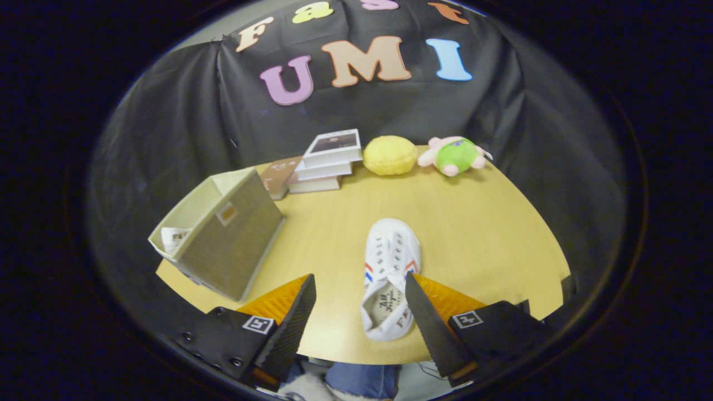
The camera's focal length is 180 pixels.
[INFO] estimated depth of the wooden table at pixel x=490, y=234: 30.5 cm
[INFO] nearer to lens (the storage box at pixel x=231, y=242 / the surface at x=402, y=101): The storage box at pixel x=231, y=242
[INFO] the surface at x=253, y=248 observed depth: 33.9 cm
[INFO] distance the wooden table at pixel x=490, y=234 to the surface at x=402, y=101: 77.6 cm
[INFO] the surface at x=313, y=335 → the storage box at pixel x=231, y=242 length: 23.7 cm
